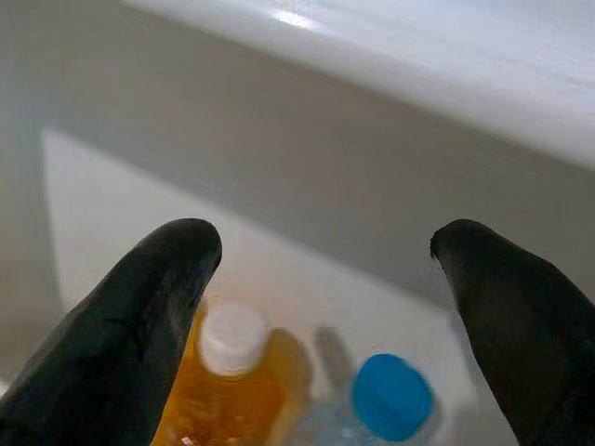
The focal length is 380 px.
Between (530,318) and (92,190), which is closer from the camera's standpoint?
(530,318)

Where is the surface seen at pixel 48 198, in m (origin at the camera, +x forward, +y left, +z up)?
(0.216, 0.146, 0.012)

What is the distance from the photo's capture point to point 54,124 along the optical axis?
19.1cm

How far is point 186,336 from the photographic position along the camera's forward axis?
8.3cm

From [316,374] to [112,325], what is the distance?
230mm

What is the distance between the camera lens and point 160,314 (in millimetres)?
67

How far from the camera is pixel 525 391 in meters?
0.066

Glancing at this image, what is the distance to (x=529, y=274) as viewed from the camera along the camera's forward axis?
7.1 centimetres

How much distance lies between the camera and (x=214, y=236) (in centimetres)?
9.7

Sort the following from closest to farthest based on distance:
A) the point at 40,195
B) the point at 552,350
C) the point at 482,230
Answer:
the point at 552,350 < the point at 482,230 < the point at 40,195

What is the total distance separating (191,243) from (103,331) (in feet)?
0.101

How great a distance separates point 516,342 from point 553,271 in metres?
0.015

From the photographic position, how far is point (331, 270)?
0.769ft

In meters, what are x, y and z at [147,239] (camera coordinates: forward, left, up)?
(0.083, 0.034, -0.004)

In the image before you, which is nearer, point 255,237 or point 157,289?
point 157,289

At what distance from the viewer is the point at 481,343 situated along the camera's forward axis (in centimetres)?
8.0

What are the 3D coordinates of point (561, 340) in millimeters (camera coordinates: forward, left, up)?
(60, -44, -20)

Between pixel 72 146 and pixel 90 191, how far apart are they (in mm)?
32

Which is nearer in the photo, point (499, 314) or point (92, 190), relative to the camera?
point (499, 314)

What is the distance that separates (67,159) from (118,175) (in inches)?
1.10

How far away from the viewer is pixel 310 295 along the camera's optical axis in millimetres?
243

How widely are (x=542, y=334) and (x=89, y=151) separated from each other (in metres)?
0.226

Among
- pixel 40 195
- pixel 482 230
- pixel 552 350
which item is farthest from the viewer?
pixel 40 195
